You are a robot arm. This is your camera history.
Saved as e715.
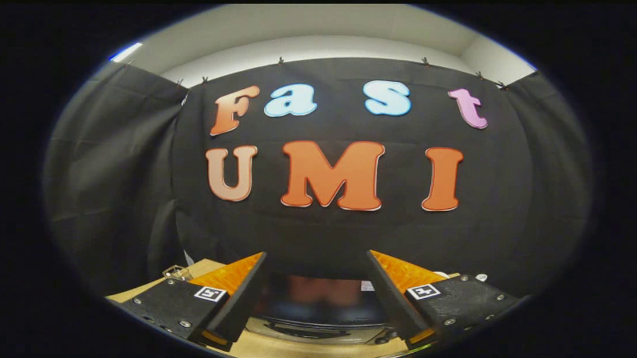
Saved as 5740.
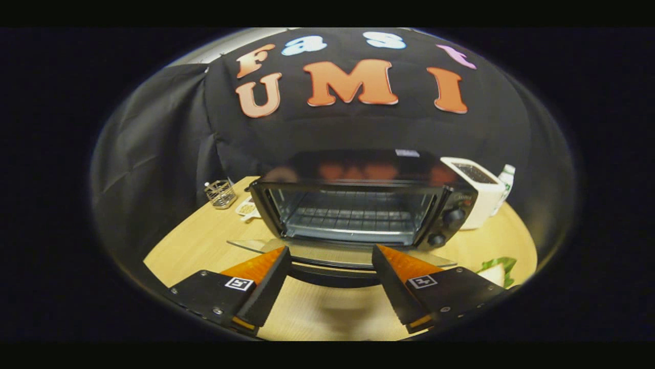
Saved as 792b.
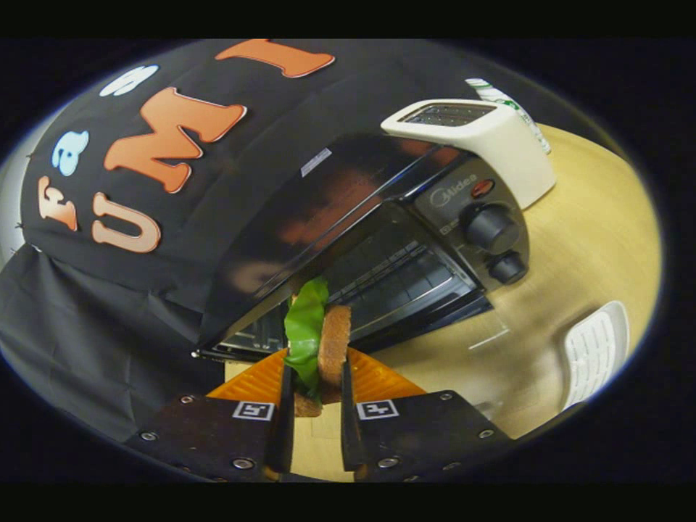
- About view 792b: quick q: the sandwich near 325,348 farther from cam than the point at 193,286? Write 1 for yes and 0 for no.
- 0
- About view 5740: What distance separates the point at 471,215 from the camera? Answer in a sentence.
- Its depth is about 265 millimetres.
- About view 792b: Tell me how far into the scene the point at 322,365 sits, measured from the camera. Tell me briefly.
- Close to 110 millimetres.
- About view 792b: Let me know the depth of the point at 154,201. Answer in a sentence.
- I'd estimate 520 millimetres.
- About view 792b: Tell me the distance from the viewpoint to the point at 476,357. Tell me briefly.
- Around 185 millimetres.
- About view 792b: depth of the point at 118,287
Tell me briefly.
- Close to 735 millimetres.
